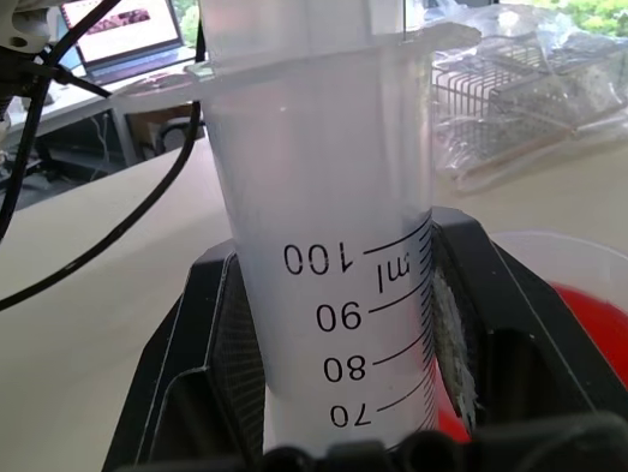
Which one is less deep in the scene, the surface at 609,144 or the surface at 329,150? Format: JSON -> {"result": "surface at 329,150"}
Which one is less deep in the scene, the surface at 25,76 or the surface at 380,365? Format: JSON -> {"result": "surface at 380,365"}
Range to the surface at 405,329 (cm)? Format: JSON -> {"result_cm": 8.1}
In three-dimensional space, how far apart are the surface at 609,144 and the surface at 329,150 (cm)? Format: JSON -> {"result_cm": 50.8}
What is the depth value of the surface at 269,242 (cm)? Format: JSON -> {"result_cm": 7.3}
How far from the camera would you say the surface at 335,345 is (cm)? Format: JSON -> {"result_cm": 7.8}
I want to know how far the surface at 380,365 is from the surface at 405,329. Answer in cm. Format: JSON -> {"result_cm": 0.7}
